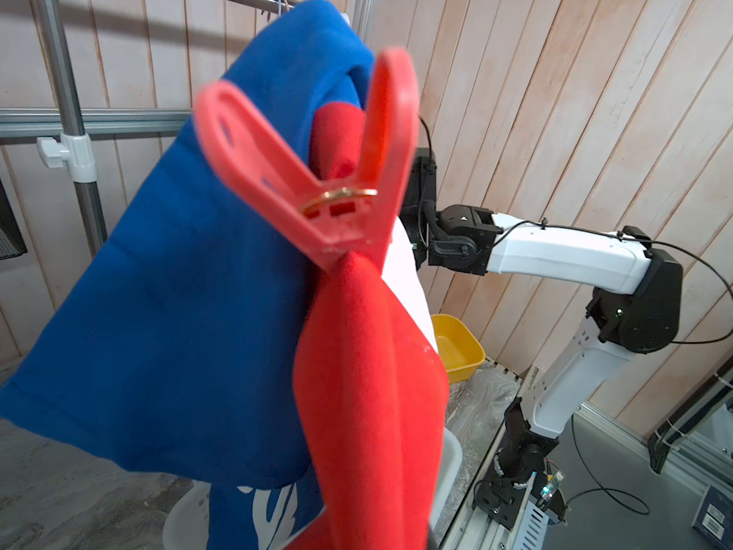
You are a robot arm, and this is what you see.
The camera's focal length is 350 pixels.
[INFO] range to pixel <23, 443>: 0.534 meters
[INFO] range to pixel <655, 195>: 0.630 meters
[INFO] range to pixel <143, 522>: 0.486 meters
[INFO] range to pixel <578, 521>: 0.583 meters
[INFO] range to pixel <668, 421>: 0.706 meters
